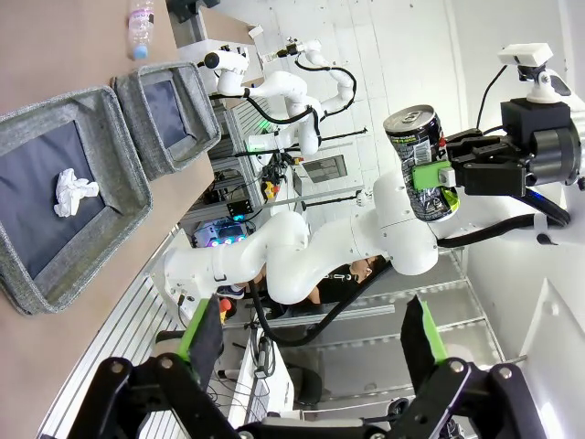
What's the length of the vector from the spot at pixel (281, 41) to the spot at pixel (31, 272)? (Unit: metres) 3.187
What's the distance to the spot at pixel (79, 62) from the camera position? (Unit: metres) 0.433
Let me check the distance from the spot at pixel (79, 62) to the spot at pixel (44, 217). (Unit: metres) 0.281
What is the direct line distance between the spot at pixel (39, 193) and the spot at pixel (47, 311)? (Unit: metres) 0.170
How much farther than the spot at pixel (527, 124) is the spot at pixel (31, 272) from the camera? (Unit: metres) 0.069
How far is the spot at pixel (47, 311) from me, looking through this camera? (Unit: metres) 0.280
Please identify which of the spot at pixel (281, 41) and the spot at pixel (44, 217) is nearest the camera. spot at pixel (44, 217)
